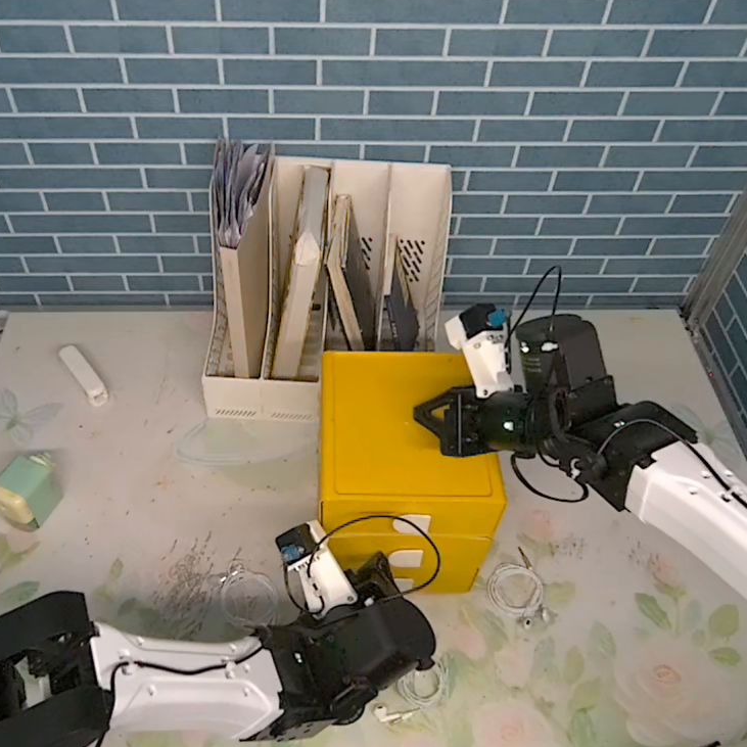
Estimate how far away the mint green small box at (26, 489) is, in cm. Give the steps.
Edge pixels: (21, 451), (31, 527)
True size: about 9.7 cm
Size in the image = sqrt((31 - 21)^2 + (527 - 451)^2) = 77 px
Focal length: about 750 px
Distance from the camera = focal length * true size / size in the image = 750 * 9.7 / 77 = 94.5 cm
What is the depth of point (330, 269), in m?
1.008
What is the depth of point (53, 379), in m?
1.139
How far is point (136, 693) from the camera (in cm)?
47.7
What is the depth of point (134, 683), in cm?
48.1
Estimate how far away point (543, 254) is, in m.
1.191
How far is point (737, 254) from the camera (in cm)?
116.8
